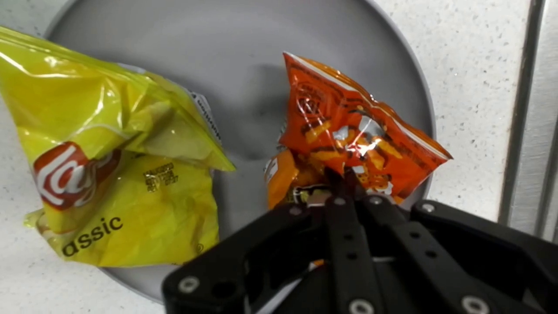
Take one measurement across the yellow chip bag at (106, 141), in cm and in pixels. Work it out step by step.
Actual span ≈ 10.0 cm
Edge pixels: (69, 260), (129, 70)
Span in the image = sqrt((129 - 69)^2 + (260 - 70)^2) = 199 px
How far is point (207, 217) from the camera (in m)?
0.210
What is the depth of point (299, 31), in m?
0.190
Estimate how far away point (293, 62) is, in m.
0.151
